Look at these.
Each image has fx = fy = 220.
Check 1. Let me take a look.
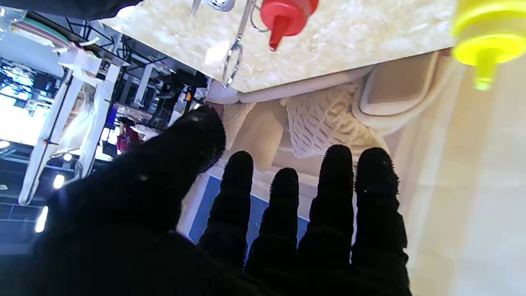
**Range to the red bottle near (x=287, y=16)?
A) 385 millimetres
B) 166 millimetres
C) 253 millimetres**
B

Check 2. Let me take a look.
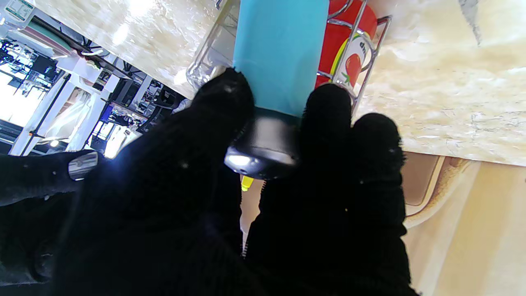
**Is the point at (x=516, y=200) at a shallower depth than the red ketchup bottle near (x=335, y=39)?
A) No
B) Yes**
A

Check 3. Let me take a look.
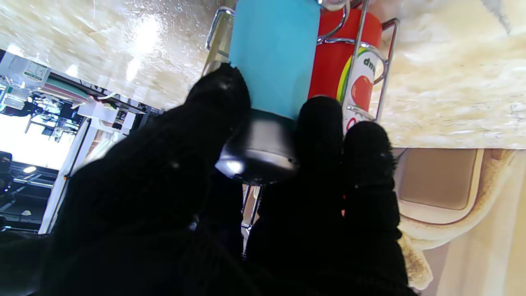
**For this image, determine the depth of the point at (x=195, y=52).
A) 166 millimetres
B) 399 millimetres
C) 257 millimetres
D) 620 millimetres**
C

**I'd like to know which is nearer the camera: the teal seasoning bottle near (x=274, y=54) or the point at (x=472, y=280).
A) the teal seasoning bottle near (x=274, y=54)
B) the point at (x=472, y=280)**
A

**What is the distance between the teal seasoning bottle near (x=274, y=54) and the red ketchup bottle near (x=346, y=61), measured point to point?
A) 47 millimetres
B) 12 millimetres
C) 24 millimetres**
A

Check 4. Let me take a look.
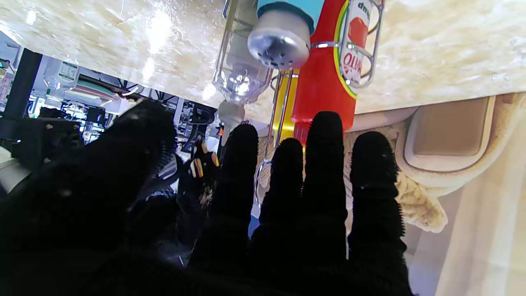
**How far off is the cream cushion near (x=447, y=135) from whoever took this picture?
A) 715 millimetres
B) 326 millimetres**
B

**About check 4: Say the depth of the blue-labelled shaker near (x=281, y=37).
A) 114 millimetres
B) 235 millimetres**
A

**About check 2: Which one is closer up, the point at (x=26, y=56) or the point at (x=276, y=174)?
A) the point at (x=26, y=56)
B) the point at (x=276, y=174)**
B

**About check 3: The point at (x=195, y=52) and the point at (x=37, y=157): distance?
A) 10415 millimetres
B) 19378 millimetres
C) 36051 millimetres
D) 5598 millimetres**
D

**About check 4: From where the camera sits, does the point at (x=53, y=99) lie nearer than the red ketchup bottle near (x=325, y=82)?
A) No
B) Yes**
A

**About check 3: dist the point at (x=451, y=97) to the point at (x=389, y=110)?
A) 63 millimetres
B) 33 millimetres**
A

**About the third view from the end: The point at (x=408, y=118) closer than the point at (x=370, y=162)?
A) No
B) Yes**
A

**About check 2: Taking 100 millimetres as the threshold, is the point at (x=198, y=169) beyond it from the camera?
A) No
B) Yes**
A

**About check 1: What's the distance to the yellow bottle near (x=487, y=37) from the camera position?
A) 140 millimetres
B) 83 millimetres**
A

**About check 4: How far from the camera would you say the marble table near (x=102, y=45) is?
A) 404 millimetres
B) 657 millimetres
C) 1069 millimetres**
A

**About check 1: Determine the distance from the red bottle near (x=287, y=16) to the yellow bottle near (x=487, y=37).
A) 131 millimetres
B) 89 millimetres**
A

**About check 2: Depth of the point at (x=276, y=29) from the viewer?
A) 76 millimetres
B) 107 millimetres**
B

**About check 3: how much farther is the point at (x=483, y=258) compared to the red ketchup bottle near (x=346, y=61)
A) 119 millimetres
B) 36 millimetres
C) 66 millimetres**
A

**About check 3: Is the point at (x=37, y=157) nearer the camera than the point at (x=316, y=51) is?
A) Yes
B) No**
B

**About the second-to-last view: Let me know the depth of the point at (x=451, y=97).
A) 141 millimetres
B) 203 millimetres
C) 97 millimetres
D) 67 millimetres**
B

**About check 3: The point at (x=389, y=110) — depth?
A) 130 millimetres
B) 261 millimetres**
B

